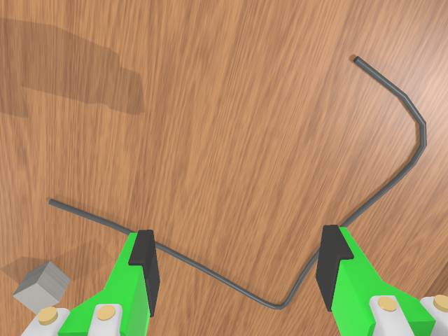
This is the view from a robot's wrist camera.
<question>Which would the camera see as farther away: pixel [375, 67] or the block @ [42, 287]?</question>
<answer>The block @ [42, 287]</answer>
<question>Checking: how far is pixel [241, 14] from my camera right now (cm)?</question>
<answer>19.5 cm</answer>
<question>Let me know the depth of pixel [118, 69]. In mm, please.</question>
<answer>206 mm</answer>
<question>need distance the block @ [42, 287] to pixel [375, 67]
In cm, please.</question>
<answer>28.1 cm</answer>
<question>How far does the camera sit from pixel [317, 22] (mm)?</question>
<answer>198 mm</answer>
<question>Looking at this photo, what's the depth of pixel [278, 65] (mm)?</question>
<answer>209 mm</answer>
